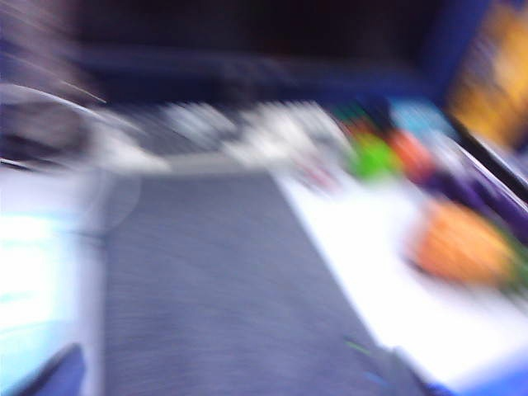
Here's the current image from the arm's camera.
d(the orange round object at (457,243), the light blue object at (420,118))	42 cm
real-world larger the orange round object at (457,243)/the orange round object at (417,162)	The orange round object at (457,243)
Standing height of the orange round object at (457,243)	8 cm
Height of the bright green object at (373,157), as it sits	4 cm
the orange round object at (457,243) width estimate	9 cm
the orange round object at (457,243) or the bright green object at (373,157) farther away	The bright green object
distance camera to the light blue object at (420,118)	81 cm
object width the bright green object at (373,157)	8 cm
